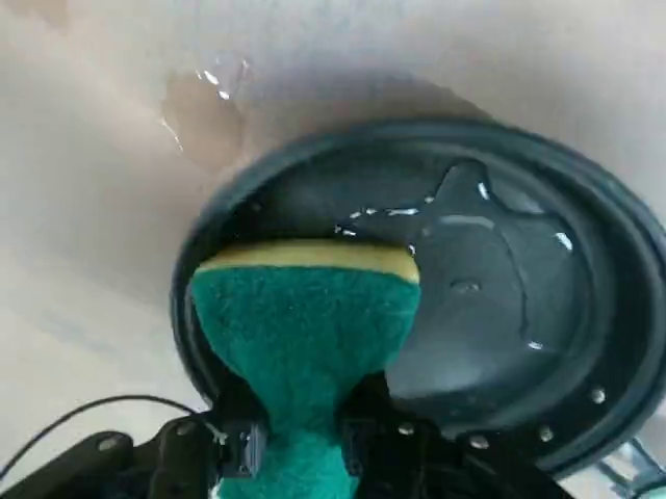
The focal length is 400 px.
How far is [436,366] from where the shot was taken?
16.7cm

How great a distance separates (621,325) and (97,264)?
204 mm

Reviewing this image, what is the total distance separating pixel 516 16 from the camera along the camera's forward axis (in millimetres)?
106

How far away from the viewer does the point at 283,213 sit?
140 millimetres

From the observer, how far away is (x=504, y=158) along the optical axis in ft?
0.380

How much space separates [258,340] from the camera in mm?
120

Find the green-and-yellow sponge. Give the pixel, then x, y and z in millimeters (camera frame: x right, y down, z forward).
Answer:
[307, 322], at (-8, 20, 119)

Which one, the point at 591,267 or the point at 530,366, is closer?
the point at 591,267

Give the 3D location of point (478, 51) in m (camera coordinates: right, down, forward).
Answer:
(0.040, -0.057, 0.112)

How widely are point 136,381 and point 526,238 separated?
7.71 inches

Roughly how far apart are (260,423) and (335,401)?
0.075ft

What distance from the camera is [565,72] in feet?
0.364

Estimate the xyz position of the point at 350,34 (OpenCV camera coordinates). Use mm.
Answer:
(4, -63, 115)

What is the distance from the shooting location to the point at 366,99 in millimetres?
123

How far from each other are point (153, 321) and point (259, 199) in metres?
0.092

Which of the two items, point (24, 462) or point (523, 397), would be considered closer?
point (523, 397)

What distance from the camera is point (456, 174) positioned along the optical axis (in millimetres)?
126

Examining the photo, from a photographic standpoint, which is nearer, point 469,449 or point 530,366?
point 469,449
